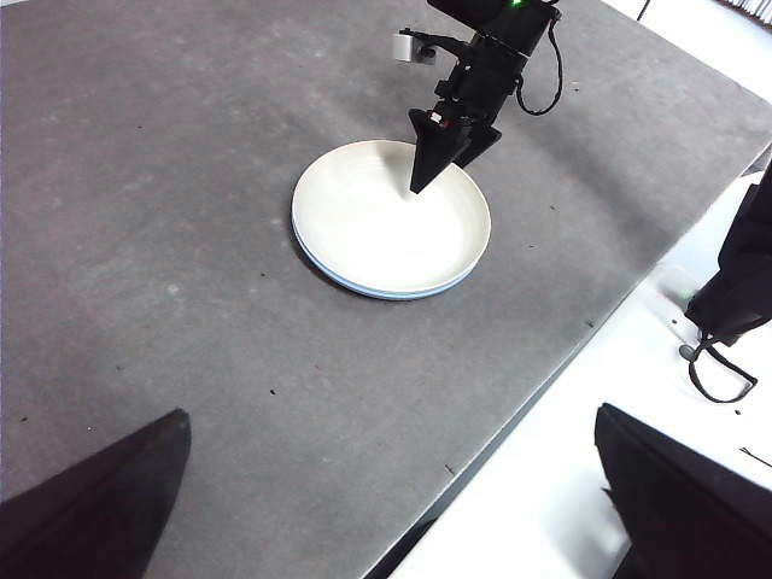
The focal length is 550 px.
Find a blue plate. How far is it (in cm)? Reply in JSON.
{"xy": [362, 290], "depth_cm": 51.0}
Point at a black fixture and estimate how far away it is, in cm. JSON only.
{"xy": [735, 276], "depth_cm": 50.0}
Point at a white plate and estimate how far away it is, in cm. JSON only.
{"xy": [374, 223], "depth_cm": 56.5}
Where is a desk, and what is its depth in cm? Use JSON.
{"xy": [144, 181], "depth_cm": 56.1}
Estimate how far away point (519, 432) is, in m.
0.474
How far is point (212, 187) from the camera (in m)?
0.573
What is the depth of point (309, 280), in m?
0.525
